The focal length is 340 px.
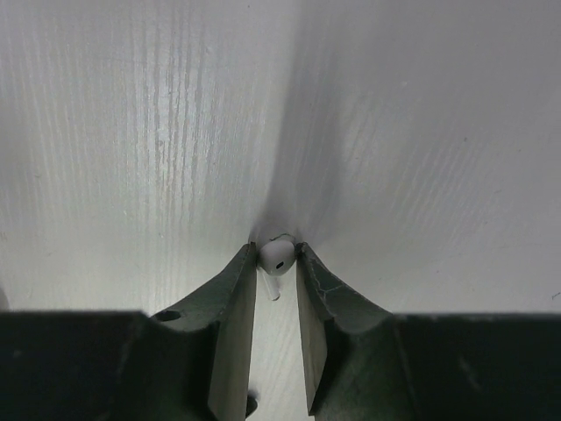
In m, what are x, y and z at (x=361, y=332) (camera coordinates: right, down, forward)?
(0.010, 0.015, 0.042)

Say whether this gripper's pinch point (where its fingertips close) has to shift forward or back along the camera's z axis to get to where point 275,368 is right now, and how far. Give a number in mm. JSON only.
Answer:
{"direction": "forward", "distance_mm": 41}

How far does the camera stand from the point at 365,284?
161mm

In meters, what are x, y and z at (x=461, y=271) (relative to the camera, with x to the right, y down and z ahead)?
(0.083, 0.027, 0.156)

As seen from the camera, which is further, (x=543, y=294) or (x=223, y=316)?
(x=543, y=294)

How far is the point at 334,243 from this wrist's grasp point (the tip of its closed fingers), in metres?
0.026

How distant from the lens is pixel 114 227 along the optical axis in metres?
0.148

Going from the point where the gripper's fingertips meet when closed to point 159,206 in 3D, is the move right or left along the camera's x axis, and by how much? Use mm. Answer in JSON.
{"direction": "left", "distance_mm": 49}

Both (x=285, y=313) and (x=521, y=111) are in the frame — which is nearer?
(x=521, y=111)

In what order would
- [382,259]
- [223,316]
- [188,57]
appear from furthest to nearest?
[382,259]
[188,57]
[223,316]

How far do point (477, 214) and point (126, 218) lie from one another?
148 mm

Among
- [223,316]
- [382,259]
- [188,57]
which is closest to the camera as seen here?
[223,316]

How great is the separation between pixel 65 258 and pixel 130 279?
30 mm

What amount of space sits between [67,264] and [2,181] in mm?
44

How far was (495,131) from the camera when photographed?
125 mm

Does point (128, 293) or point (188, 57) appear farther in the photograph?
point (128, 293)

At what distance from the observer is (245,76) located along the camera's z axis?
11.8cm

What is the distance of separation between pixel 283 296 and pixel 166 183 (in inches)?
2.98

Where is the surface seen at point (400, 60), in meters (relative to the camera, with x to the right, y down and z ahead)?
(0.040, -0.051, 0.115)

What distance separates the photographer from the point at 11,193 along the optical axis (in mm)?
141

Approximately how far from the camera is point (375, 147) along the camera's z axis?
129mm

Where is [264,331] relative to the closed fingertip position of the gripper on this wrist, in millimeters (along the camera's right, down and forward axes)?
(-6, 45, 26)

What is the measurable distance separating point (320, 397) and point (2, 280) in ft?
0.554

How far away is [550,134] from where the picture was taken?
0.412ft

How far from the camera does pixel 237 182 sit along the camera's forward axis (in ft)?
0.450

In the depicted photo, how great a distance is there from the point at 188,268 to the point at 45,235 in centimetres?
6.4

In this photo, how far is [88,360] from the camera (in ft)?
0.103
